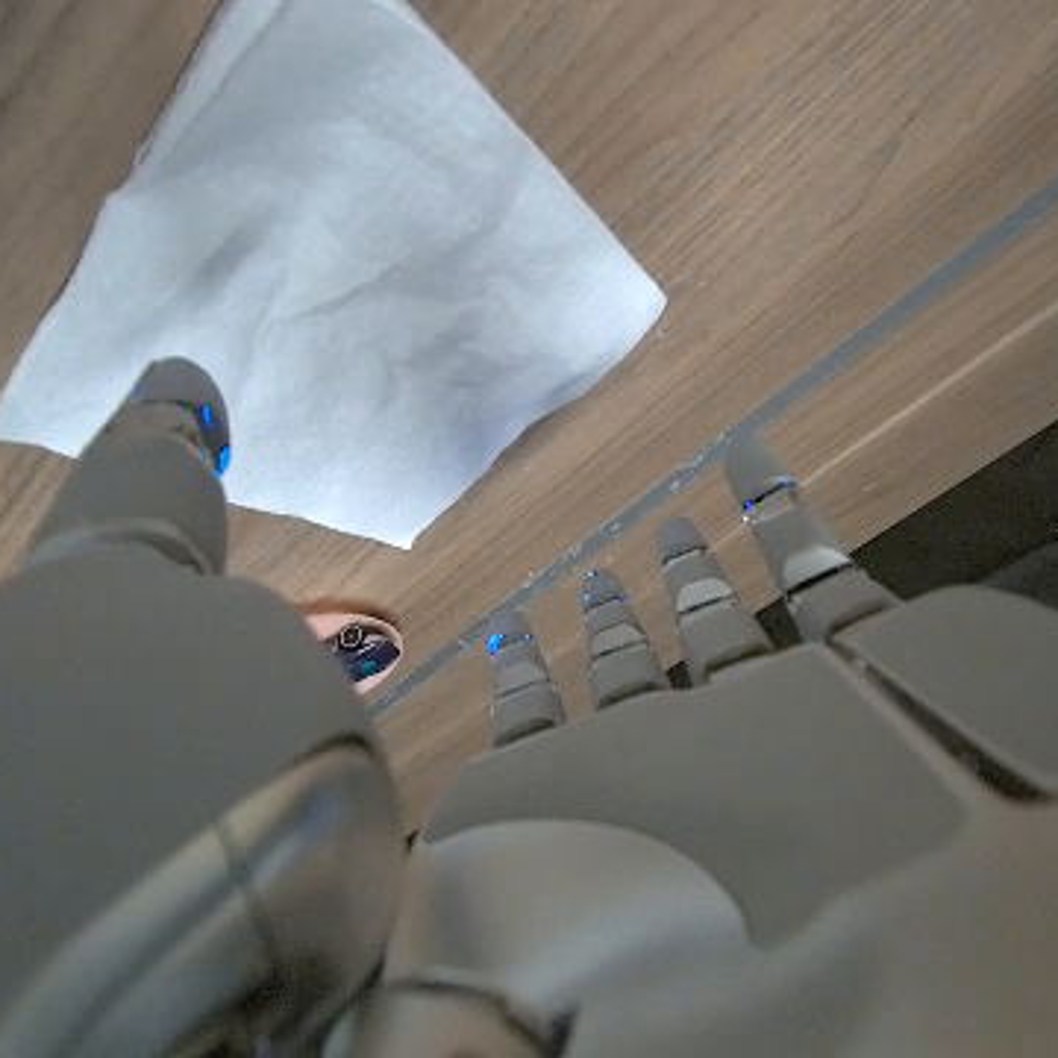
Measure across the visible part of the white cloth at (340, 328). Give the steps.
Real size: about 14.4 cm
Edges: (236, 502), (484, 88)
Size in pixels = sqrt((484 - 236)^2 + (502 - 88)^2) = 483 px
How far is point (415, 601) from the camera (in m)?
0.330
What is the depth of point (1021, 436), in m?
0.463
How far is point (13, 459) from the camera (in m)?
0.187
